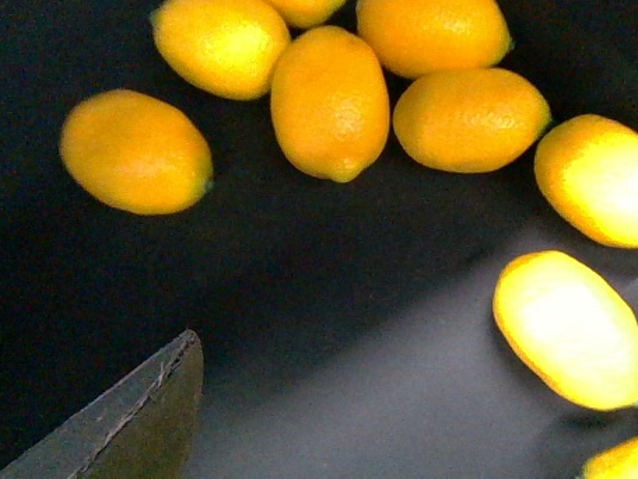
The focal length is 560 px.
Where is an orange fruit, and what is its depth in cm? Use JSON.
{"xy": [130, 147], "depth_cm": 29.3}
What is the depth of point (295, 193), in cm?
33.1
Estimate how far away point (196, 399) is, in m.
0.098
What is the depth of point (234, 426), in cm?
28.8
